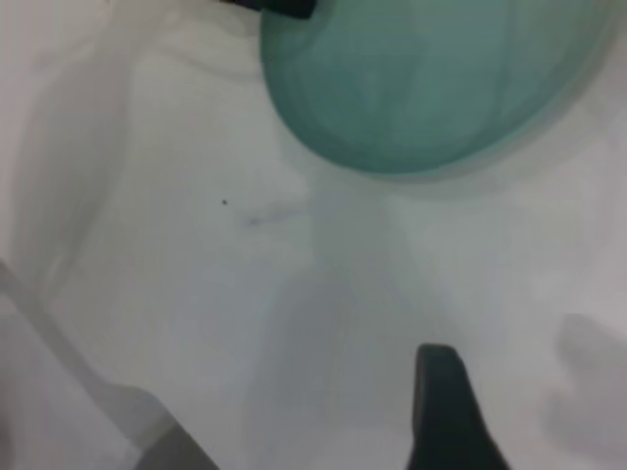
quick check: the point at (367, 417) or the point at (191, 174) closer to cam? Answer: The point at (367, 417)
The point at (42, 161): how much farther than the point at (594, 423)? No need to be exact. Answer: 23 centimeters
Is the point at (45, 335) nearer than 70 centimeters to the camera or not? Return a boolean. Answer: True
Work out how far the point at (277, 249) is from the camera's viewpoint. No need to be exact. Answer: 36 centimeters
Does the point at (595, 206) fall at a range of less than 59 centimeters from the camera? Return a boolean. Answer: True
If you measured straight from the point at (42, 161) to the point at (595, 206) with a ruler, what would you get? No need to be exact. Answer: 41 centimeters
